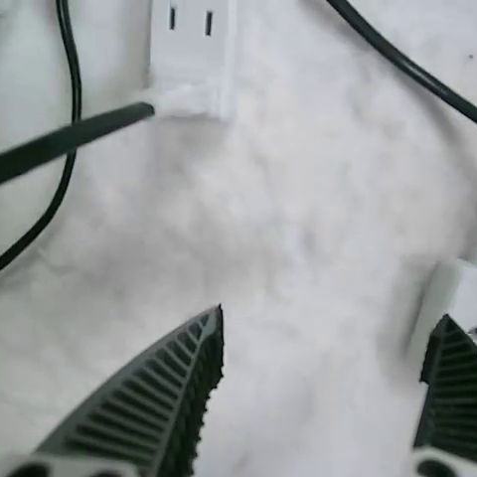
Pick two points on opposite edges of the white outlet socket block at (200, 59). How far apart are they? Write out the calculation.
Actual span ≈ 3.0 cm
Opposite edges: (151, 58), (235, 60)
Span in pixels = √((235 − 151)² + (60 − 58)²) = 84 px
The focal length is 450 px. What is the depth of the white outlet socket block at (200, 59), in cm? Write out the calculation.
Depth = focal length × actual span ÷ span in pixels = 450 × 3.0 ÷ 84 = 16.1 cm
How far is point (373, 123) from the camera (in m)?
0.173
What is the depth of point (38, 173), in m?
0.182
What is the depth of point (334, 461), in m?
0.210
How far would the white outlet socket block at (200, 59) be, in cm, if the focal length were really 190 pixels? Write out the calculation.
Depth = focal length × actual span ÷ span in pixels = 190 × 3.0 ÷ 84 = 6.8 cm
